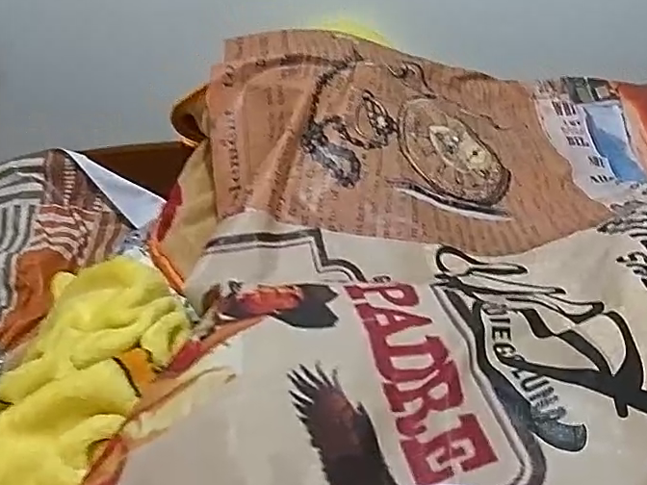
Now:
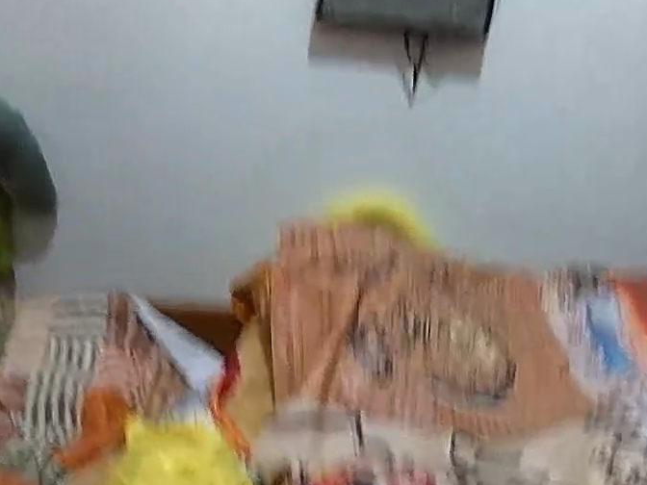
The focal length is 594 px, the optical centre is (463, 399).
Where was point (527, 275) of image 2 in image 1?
[514, 83]
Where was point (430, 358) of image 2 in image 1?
[406, 162]
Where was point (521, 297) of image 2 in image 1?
[510, 102]
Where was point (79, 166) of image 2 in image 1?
[16, 35]
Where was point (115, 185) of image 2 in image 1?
[55, 47]
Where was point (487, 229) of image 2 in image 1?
[466, 51]
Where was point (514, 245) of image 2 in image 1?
[496, 68]
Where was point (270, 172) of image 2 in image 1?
[222, 8]
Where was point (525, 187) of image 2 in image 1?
[506, 5]
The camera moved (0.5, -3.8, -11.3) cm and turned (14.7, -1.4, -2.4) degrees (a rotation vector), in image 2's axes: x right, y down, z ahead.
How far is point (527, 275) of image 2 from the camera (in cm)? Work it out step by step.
In image 1: (514, 83)
Lens distortion: too large to triangulate
Depth ≈ 95.7 cm
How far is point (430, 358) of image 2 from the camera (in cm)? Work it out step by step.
In image 1: (406, 162)
Lens distortion: too large to triangulate
Depth ≈ 65.1 cm
